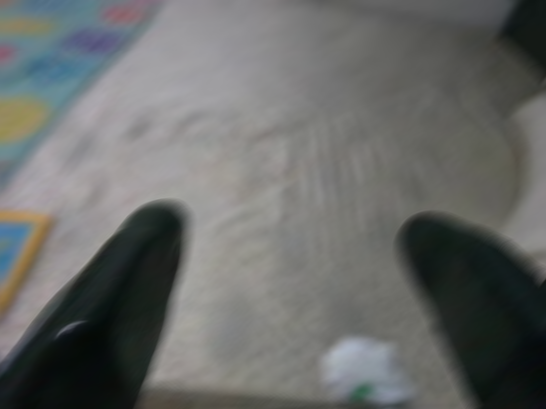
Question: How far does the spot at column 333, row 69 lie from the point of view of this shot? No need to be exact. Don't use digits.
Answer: Ninety-seven centimetres.

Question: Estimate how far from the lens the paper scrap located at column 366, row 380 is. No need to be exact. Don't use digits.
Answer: Thirty-eight centimetres.

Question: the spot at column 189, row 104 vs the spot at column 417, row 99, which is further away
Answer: The spot at column 417, row 99.

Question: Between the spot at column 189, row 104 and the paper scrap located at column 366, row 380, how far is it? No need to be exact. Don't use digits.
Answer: Sixty-two centimetres.

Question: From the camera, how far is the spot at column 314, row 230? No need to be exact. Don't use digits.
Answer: Fifty-five centimetres.

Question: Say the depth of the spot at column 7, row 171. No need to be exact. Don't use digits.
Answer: Fifty-four centimetres.

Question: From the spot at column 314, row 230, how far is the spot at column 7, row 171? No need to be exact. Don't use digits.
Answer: Forty-nine centimetres.

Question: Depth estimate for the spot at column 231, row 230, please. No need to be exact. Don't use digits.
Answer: Fifty-three centimetres.

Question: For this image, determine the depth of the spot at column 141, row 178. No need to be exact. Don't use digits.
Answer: Fifty-seven centimetres.

